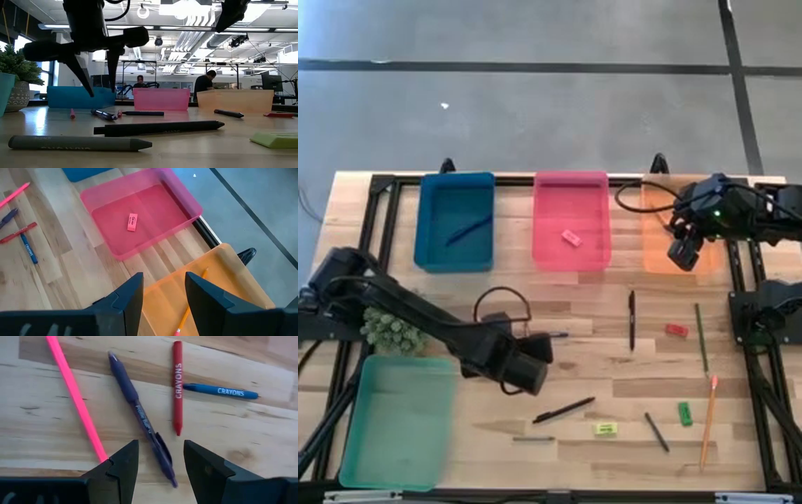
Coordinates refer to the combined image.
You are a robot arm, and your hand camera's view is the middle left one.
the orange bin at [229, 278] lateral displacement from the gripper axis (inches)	7.7 right
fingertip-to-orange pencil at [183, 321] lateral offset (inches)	2.4 right
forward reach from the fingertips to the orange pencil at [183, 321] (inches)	6.7
